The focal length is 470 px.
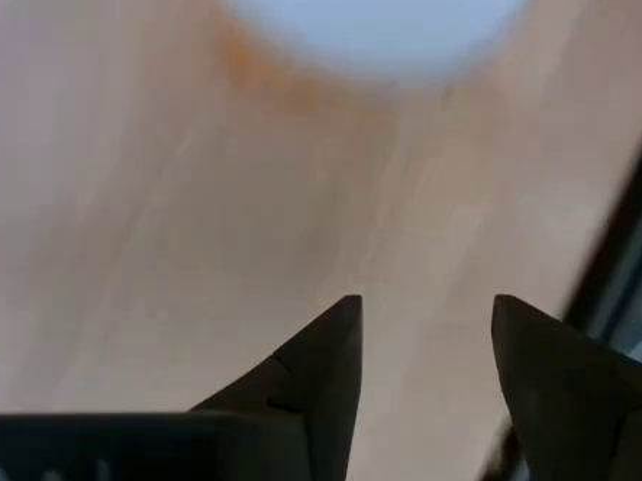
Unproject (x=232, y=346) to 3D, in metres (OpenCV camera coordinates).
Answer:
(-0.023, 0.029, 0.130)

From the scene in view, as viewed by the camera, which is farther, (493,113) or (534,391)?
(493,113)

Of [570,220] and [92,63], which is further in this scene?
[570,220]

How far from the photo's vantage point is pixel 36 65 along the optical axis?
107 millimetres

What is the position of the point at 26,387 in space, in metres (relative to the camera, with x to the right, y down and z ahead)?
(-0.069, 0.035, 0.121)

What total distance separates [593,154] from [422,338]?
82 millimetres

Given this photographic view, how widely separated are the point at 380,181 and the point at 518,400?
6.9 cm

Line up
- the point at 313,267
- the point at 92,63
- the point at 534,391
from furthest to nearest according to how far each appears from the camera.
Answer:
the point at 313,267 > the point at 92,63 > the point at 534,391

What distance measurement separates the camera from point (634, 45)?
138 millimetres

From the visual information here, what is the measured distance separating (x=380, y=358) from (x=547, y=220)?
0.070 meters

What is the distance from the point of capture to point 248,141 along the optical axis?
4.71 inches

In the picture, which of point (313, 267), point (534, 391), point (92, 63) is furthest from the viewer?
point (313, 267)

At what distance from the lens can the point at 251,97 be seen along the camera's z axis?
118 mm

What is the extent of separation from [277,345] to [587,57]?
0.128m

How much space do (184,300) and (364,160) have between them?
0.059 meters

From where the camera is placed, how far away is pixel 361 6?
0.389ft

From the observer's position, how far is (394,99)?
4.94 inches

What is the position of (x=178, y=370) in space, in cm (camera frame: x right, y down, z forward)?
(-3.6, 3.4, 12.8)

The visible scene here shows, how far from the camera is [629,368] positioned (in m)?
0.063

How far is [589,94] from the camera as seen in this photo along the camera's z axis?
13.8 centimetres

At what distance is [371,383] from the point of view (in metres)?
0.142

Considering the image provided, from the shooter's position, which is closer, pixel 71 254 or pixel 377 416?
pixel 71 254

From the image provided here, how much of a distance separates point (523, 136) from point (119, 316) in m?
0.123
